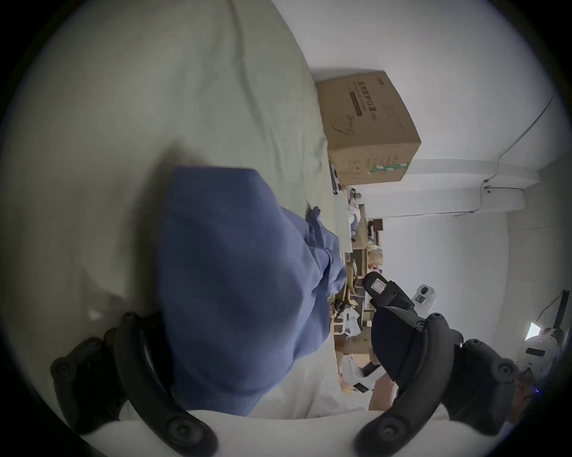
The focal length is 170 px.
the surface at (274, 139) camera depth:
196mm.
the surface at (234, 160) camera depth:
125mm.
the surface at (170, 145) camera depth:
72mm.
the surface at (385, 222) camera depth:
2699mm.
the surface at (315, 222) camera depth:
297mm.
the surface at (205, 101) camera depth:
91mm.
